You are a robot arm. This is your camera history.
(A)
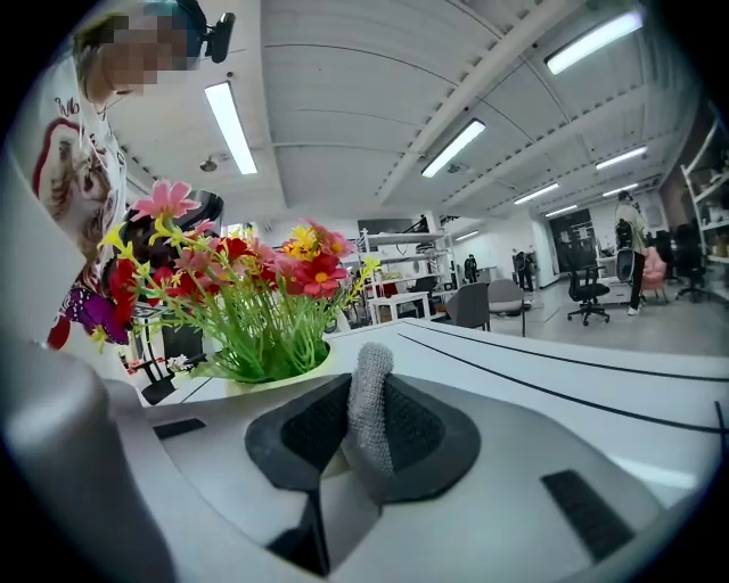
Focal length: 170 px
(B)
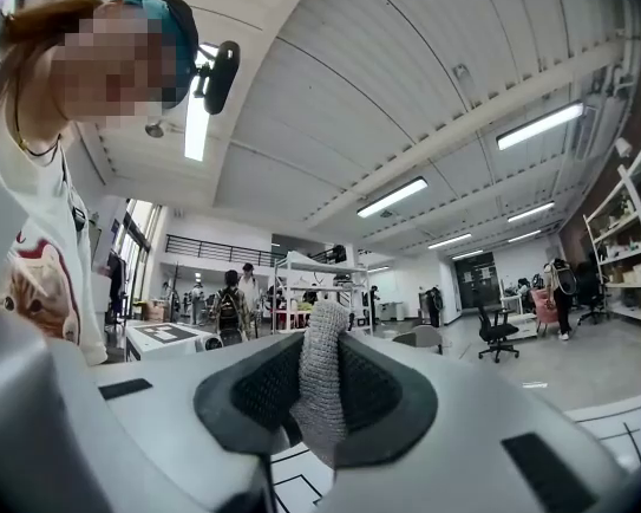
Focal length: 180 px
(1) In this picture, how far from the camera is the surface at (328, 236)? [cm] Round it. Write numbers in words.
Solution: Four hundred forty-four centimetres.
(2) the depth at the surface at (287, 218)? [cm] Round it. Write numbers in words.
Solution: Three hundred eighty-four centimetres.
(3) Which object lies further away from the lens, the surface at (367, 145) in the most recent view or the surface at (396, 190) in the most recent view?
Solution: The surface at (396, 190) in the most recent view.
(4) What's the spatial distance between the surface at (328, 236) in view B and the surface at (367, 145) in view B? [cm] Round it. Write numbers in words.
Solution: Two hundred sixty-seven centimetres.
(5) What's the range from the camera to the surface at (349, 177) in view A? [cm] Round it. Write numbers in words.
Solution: Two hundred seventy-six centimetres.
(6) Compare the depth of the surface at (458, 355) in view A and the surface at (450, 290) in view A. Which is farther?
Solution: The surface at (450, 290) in view A.
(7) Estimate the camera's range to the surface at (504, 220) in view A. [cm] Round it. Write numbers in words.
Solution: Four hundred fourteen centimetres.
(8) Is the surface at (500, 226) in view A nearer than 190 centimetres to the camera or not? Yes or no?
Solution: No.
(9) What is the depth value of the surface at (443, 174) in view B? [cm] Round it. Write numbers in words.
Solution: Two hundred thirty-seven centimetres.
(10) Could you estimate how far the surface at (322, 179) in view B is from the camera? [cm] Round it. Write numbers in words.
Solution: Two hundred fifty-nine centimetres.
